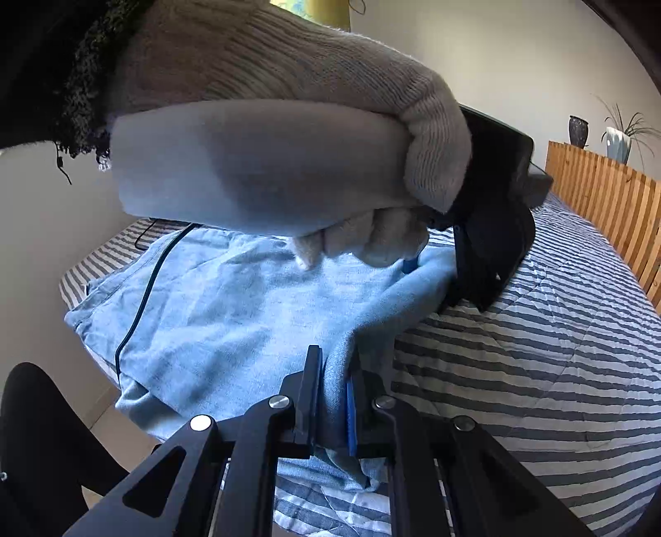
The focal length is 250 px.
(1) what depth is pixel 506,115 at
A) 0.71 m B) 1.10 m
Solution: B) 1.10 m
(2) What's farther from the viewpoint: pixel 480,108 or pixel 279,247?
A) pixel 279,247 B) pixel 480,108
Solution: B) pixel 480,108
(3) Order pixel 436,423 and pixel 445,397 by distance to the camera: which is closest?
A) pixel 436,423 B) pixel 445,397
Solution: A) pixel 436,423
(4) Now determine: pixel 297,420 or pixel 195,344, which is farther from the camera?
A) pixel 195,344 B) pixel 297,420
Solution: A) pixel 195,344
